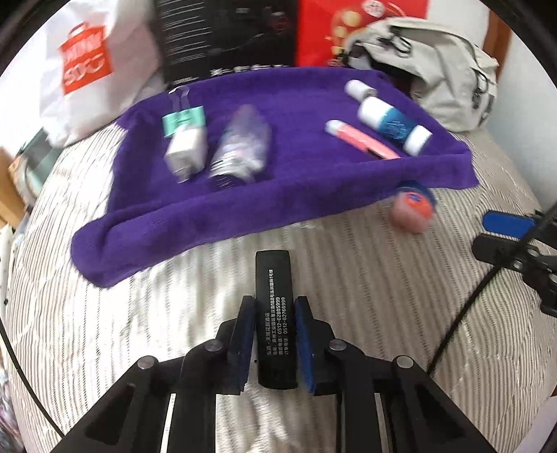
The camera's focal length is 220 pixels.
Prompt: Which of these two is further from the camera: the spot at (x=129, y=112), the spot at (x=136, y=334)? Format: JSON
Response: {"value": "spot at (x=129, y=112)"}

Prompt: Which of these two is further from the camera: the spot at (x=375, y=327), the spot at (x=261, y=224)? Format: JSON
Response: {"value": "spot at (x=261, y=224)"}

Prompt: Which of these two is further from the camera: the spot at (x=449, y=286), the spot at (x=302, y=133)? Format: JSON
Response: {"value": "spot at (x=302, y=133)"}

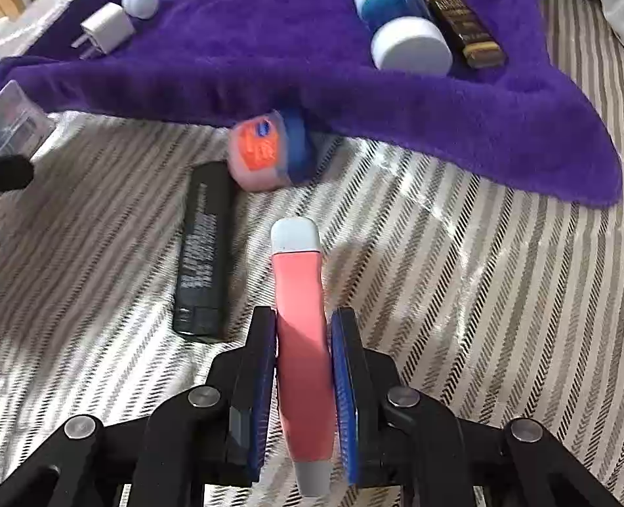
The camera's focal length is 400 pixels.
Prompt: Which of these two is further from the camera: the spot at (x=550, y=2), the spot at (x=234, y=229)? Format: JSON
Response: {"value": "spot at (x=550, y=2)"}

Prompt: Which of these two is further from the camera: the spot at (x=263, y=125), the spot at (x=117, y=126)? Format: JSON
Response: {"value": "spot at (x=117, y=126)"}

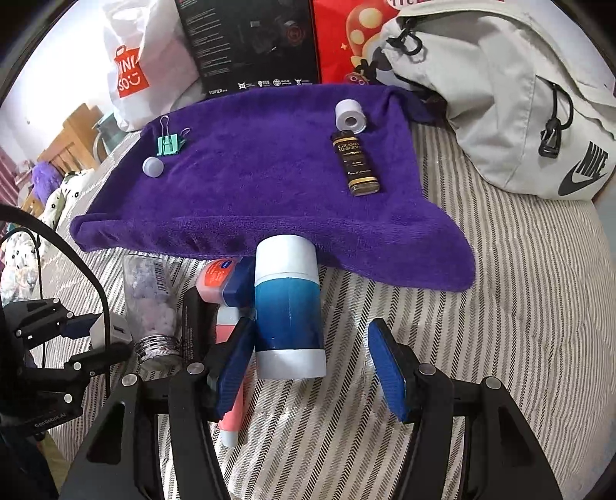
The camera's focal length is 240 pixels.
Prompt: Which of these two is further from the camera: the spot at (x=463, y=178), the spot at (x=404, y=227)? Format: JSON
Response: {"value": "spot at (x=463, y=178)"}

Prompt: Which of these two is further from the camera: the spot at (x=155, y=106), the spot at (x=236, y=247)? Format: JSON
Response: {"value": "spot at (x=155, y=106)"}

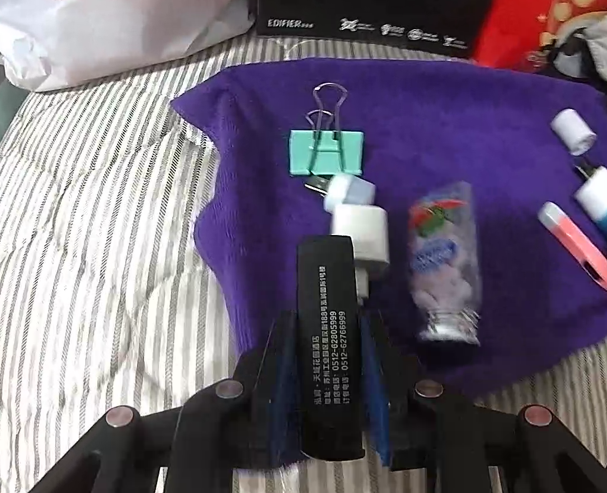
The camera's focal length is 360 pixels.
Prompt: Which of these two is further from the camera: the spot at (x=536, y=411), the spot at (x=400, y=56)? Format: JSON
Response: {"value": "spot at (x=400, y=56)"}

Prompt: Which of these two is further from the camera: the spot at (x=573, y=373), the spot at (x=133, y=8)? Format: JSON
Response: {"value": "spot at (x=133, y=8)"}

